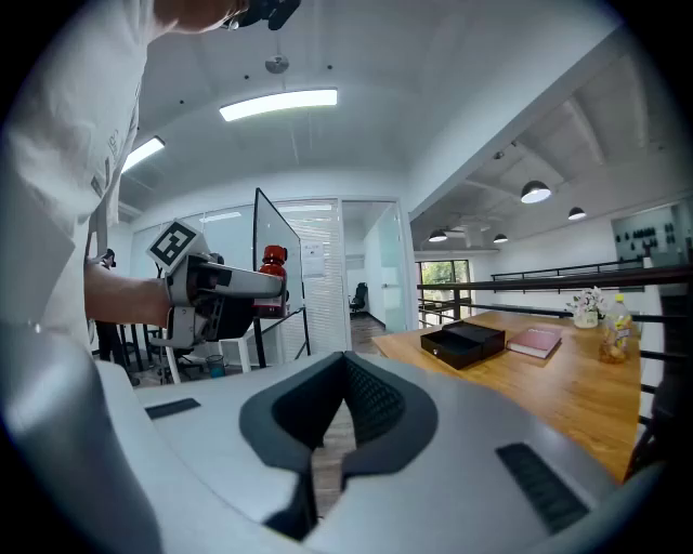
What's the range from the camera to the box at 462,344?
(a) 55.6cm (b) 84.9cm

a

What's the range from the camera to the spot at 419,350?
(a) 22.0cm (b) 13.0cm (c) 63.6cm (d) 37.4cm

c

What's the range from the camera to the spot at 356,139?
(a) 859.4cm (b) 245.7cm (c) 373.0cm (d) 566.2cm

b

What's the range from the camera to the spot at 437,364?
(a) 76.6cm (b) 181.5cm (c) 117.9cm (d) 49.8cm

d

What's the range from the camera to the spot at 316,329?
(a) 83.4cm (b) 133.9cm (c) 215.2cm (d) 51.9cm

c

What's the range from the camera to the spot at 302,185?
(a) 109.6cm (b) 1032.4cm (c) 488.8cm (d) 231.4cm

d

